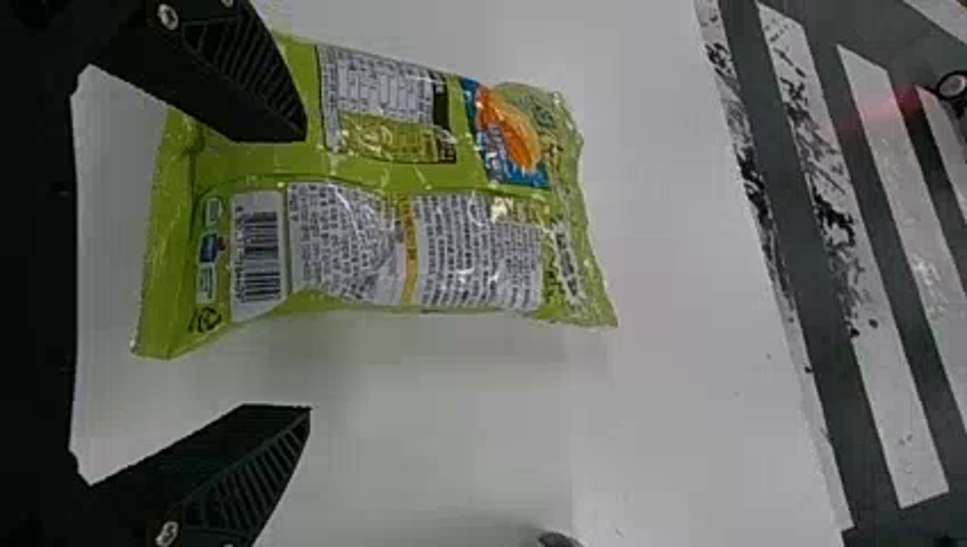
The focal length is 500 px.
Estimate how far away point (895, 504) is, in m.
1.757
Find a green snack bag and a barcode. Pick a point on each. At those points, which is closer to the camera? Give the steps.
Green snack bag: pixel (411, 213), depth ≈ 22.7 cm
Barcode: pixel (256, 224), depth ≈ 19.7 cm
Depths: 19.7 < 22.7
Closer to the camera: barcode
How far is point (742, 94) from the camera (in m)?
2.053
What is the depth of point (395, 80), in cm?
24.2
